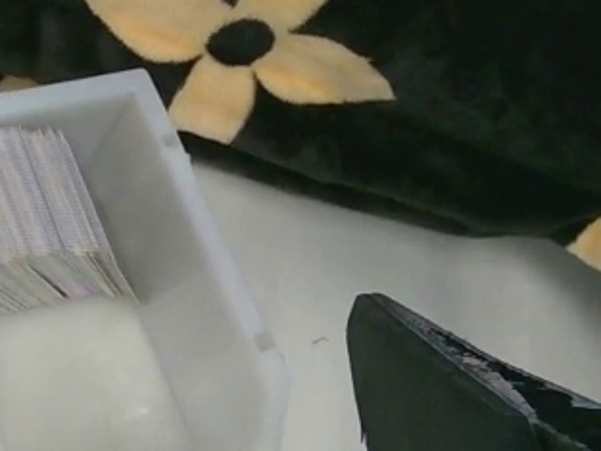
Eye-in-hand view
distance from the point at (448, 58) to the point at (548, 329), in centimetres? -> Straight line: 19.8 centimetres.
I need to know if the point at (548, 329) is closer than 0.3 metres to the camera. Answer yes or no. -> no
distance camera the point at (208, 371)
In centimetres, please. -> Somewhere near 34.0 centimetres.
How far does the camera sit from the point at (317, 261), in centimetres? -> About 44.4 centimetres from the camera.
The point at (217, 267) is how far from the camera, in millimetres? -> Roughly 320 millimetres.
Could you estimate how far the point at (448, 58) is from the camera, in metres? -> Around 0.377 metres.
